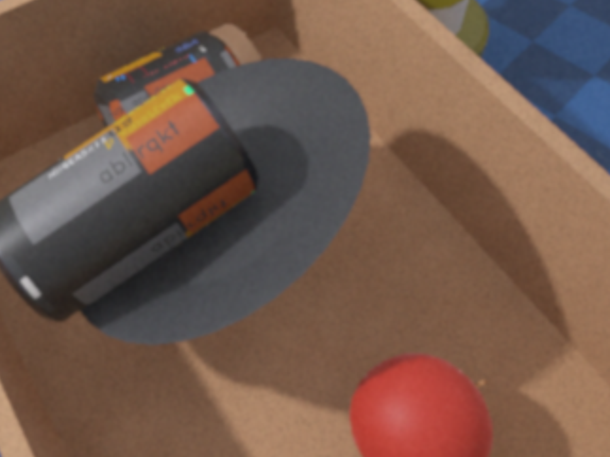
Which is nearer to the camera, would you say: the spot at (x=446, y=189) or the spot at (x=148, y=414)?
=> the spot at (x=148, y=414)
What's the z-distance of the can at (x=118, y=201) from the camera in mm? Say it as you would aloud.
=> three hundred twenty-four millimetres
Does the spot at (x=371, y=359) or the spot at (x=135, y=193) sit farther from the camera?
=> the spot at (x=371, y=359)
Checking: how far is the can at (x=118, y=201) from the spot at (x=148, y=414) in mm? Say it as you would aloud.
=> one hundred fifty-three millimetres
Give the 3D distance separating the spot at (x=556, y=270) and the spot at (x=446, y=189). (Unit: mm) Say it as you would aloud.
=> eighty-eight millimetres
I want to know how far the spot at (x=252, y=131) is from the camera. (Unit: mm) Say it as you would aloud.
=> four hundred seven millimetres
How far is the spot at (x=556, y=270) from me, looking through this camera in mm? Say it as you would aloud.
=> four hundred twenty-eight millimetres
